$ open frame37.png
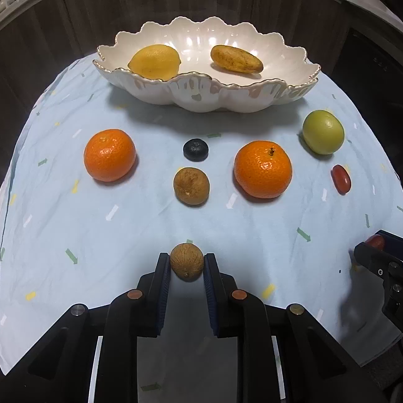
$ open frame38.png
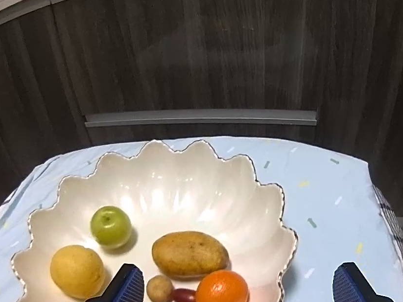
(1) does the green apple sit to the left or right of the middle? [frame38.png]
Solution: Left.
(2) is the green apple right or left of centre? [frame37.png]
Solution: Right.
